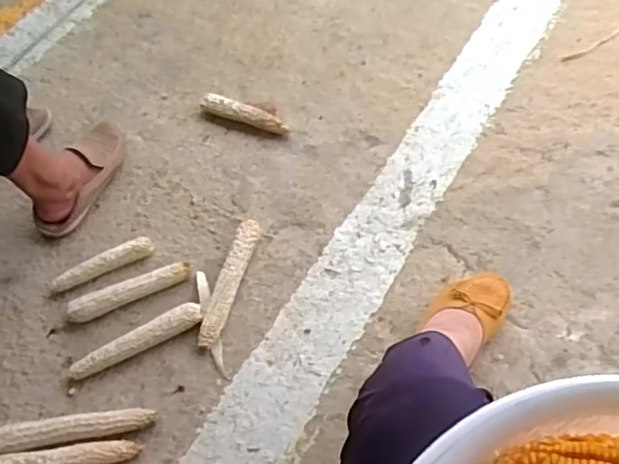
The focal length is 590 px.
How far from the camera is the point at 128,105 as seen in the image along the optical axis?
1.081m

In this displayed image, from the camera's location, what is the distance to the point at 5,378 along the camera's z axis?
0.838 m

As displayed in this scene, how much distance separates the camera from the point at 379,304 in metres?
0.858

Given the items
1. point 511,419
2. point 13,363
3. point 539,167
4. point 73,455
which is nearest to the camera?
point 511,419

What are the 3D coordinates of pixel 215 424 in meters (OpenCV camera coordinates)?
(-0.123, 0.253, 0.782)

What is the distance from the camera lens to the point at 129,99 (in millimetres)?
1088

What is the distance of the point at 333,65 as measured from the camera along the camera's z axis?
109.5cm

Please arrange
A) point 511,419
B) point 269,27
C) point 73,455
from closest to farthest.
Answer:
point 511,419 < point 73,455 < point 269,27

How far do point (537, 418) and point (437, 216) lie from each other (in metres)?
0.667

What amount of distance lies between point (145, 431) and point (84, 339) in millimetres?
177

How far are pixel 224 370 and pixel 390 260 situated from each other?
11.47 inches

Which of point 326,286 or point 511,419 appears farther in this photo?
point 326,286

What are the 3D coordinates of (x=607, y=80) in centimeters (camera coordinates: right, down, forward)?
(52.5, -26.6, 102.0)

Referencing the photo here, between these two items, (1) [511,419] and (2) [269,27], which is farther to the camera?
(2) [269,27]

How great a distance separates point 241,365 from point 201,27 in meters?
0.683

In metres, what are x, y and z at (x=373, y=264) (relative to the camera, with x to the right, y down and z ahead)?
(0.098, 0.049, 0.891)

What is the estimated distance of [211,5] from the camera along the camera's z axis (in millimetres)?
1219

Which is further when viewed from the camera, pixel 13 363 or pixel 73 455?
pixel 13 363

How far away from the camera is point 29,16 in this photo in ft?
4.059

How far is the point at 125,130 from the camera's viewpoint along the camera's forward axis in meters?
1.050

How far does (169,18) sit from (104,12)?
0.485 ft

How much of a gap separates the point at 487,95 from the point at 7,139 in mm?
766

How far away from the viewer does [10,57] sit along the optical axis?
1170mm
